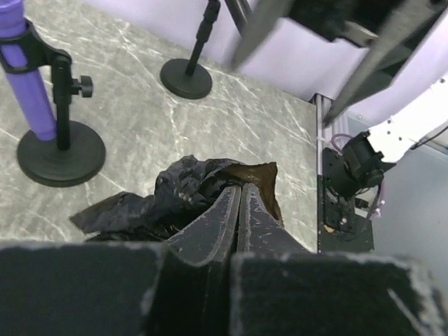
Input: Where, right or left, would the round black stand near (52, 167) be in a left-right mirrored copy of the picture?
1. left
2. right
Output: 2
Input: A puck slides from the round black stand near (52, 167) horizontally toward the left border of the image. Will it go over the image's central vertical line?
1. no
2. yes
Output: 1
